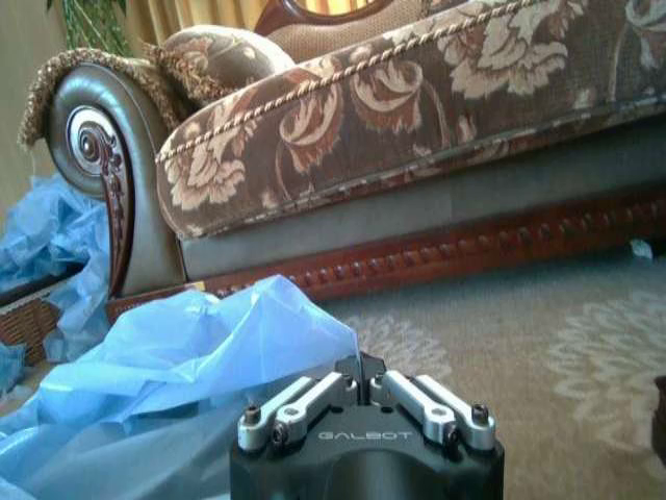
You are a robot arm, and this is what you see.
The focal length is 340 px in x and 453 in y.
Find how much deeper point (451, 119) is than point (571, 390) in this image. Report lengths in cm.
~9.4 cm
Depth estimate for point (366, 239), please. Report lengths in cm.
~76.8 cm
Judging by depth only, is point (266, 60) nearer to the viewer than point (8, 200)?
yes
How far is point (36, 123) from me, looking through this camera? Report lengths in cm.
~80.9 cm
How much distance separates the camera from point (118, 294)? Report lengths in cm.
~92.9 cm
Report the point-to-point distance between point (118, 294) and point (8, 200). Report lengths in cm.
~154.2 cm
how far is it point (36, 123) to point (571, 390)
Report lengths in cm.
~118.6 cm
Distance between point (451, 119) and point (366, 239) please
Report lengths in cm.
~26.4 cm
